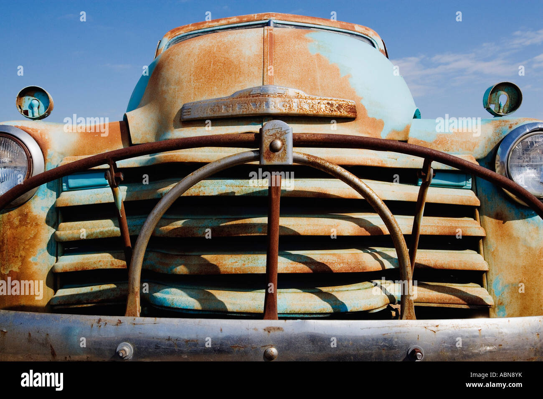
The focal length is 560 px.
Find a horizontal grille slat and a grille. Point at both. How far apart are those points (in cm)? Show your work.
Horizontal grille slat: pixel (285, 297), depth ≈ 159.7 cm
Grille: pixel (235, 243), depth ≈ 171.3 cm
Difference across the image ≈ 20.6 cm
Depth difference = 171.3 - 159.7 = 11.6 cm
Straight-line distance = √(difference across the image² + depth difference²) = √(20.6² + 11.6²) = 23.6 cm
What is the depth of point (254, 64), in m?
1.993
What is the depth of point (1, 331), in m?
1.469
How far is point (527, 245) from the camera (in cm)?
175.5
